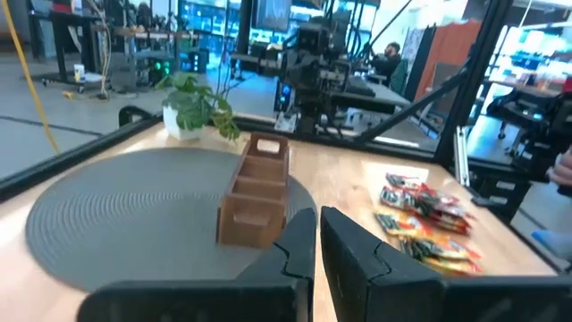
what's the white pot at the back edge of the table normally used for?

holding a plant

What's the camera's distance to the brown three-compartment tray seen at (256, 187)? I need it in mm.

376 mm.

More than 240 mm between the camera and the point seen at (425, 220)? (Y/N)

Y.

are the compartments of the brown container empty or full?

they look empty

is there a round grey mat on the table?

yes, there is

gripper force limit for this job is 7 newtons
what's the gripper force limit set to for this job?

the gripper force limit is 7 newtons.

